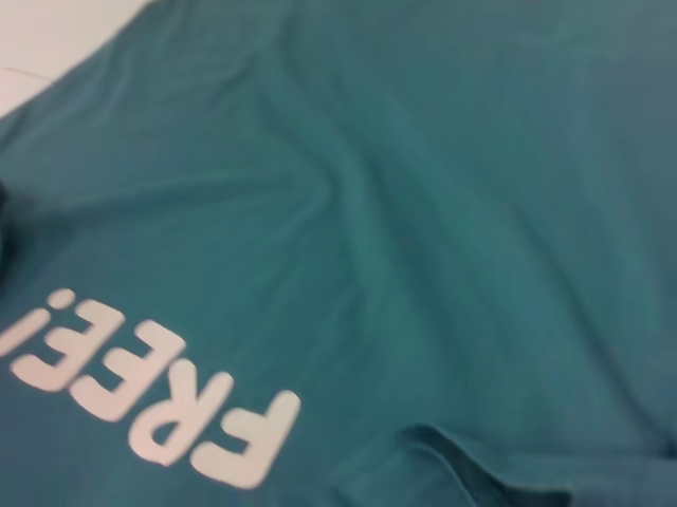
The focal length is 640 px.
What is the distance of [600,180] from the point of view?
365 mm

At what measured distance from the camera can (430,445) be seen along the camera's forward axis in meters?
0.269

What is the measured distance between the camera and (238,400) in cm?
29.9

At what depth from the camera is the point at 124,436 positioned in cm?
29.6

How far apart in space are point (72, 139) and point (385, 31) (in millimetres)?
255

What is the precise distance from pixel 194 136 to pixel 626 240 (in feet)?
0.951

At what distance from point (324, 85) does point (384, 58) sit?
0.053 meters

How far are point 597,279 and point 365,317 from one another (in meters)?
0.115

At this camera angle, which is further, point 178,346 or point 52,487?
point 178,346

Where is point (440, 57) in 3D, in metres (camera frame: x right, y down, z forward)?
(0.071, -0.148, 0.480)

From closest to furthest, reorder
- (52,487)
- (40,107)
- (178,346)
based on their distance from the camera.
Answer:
1. (52,487)
2. (178,346)
3. (40,107)

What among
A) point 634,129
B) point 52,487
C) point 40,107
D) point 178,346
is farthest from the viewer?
point 40,107

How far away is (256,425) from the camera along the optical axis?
0.289m

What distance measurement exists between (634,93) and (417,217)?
17.5 cm

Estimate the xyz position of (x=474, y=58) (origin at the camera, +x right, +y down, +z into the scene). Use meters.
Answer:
(0.095, -0.145, 0.472)

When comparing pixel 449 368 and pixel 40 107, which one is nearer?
pixel 449 368

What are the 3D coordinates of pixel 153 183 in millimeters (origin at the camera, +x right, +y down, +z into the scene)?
(-125, -48, 421)

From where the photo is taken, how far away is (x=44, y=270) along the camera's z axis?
1.246ft

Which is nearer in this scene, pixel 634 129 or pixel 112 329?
pixel 112 329

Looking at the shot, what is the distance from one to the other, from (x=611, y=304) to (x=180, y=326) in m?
0.214

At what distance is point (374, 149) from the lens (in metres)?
0.414

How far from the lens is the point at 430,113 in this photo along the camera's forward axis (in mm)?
433

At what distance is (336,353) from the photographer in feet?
1.015
